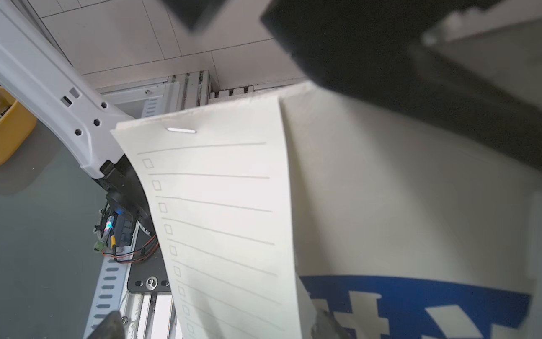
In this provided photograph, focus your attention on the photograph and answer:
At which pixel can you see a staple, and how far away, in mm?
(181,130), 104 mm

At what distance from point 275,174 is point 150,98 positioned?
21.17 inches

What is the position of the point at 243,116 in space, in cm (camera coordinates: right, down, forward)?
(-1.0, -1.6, 9.1)

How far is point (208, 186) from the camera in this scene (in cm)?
11.0

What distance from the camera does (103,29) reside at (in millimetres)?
494

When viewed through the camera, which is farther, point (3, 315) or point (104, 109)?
point (3, 315)

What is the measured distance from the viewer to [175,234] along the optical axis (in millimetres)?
131

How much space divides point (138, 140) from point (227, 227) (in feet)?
0.172

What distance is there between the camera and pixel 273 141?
9.1 cm

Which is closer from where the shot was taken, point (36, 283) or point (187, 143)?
point (187, 143)

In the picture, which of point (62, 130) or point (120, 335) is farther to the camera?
point (62, 130)

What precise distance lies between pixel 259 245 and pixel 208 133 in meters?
0.044

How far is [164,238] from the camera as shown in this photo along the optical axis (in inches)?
5.38

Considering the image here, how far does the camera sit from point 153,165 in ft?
0.392

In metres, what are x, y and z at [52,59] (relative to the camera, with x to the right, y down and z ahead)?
(-0.195, -0.093, 0.218)

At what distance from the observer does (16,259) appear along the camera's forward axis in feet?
1.219

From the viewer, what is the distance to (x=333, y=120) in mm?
85

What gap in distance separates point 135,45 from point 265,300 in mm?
565
